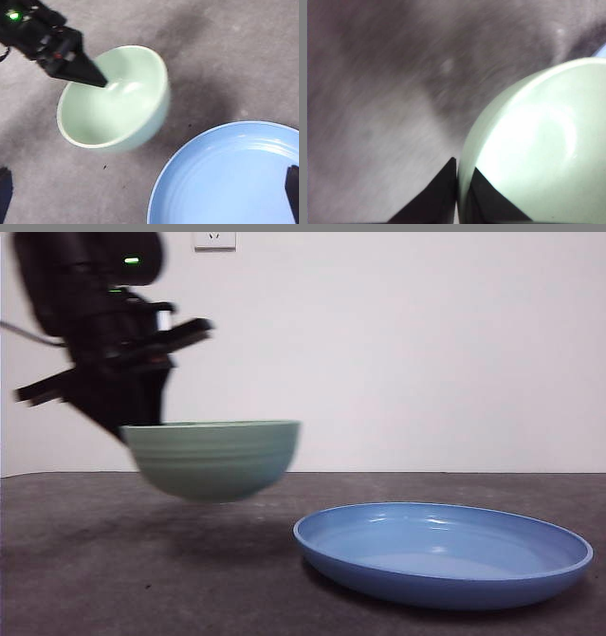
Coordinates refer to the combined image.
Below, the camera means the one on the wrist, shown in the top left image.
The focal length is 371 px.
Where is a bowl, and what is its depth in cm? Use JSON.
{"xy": [118, 102], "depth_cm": 45.3}
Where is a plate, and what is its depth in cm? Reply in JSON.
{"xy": [249, 206], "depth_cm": 37.6}
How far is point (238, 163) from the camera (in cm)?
40.3
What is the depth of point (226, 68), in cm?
49.8
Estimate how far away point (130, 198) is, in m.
0.437
